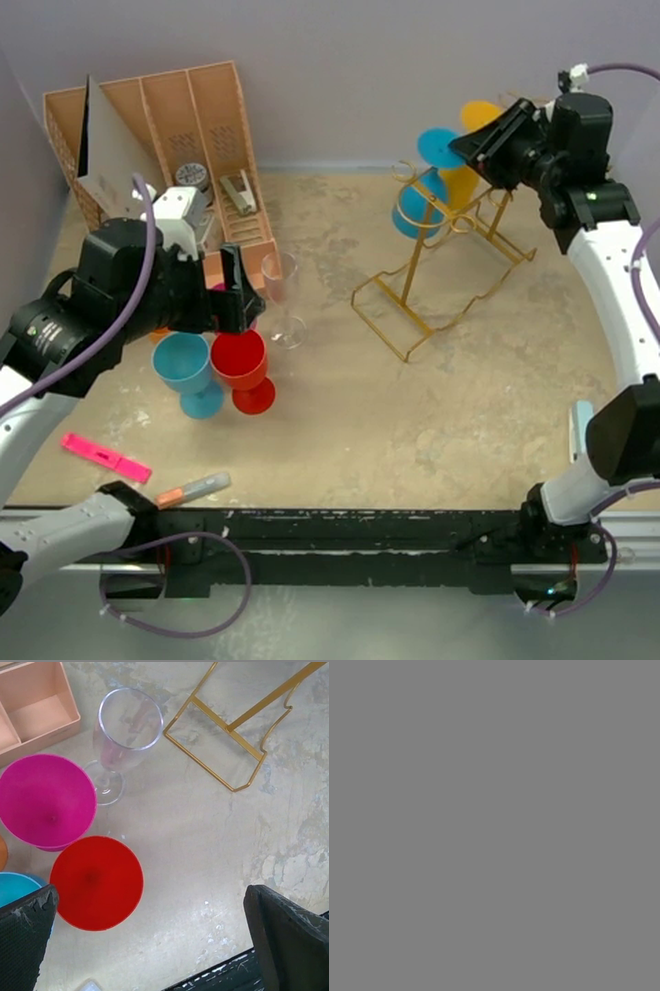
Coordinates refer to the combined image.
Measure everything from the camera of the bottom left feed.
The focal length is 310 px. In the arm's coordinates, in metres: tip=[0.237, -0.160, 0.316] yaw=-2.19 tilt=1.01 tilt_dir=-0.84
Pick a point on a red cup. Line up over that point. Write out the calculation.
Red cup: pixel (96, 882)
Where the gripper would land: (111, 887)
Offset right in the image ≈ -0.014 m
Offset up in the image ≈ 0.004 m
Image right, in the arm's axes = (cos(yaw), sin(yaw)) = (cos(-2.19), sin(-2.19)) = (-0.580, -0.814)
Image up, in the arm's axes = (-sin(yaw), cos(yaw)) = (0.814, -0.580)
Move = offset right × image right + offset up × image up = -0.014 × (-0.580, -0.814) + 0.004 × (0.814, -0.580) = (0.011, 0.009) m
New position = tip + move = (0.237, -0.160) + (0.011, 0.009) = (0.248, -0.151) m
Distance to move = √(0.011² + 0.009²) = 0.014 m
Lined up before moving (within 0.02 m)? 0.014 < 0.02, so yes
